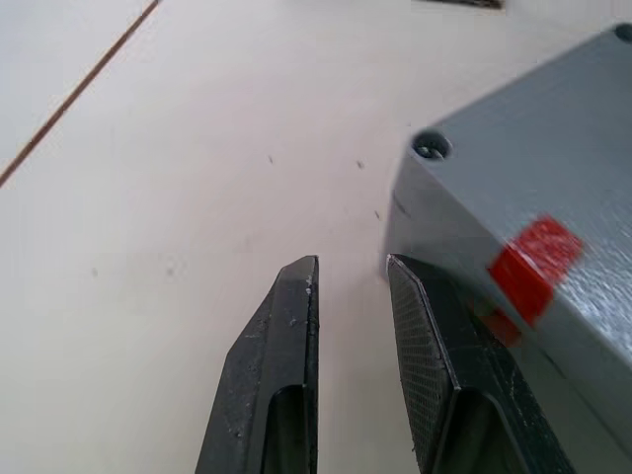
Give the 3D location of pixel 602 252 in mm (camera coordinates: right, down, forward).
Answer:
(49, 3, 65)

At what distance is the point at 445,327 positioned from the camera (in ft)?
0.228

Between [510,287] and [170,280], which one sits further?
[170,280]

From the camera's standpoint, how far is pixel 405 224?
0.087m

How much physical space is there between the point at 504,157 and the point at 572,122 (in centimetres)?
1.9

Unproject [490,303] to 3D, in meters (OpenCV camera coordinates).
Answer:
(0.033, 0.013, 0.074)

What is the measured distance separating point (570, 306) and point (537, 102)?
4.6 centimetres

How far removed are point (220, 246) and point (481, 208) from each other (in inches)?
3.41

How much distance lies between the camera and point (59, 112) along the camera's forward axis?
0.548ft

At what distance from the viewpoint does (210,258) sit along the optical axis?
12.8cm

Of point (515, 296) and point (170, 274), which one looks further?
point (170, 274)

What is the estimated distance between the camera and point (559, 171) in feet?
0.241

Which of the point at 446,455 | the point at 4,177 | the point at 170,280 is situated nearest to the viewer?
the point at 446,455

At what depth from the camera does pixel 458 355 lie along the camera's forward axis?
6.4 centimetres

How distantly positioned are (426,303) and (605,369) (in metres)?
0.030

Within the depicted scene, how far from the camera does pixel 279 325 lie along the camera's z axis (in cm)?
6.8

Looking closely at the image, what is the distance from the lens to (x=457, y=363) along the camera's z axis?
0.203 ft

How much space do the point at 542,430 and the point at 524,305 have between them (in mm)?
21

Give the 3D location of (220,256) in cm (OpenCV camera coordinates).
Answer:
(-3.1, 0.6, 12.8)

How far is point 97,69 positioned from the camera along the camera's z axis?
18.0 cm

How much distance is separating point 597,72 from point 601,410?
7.2 cm

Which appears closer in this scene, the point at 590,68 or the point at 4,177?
the point at 590,68

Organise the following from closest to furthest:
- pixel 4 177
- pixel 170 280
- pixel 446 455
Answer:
pixel 446 455 → pixel 170 280 → pixel 4 177
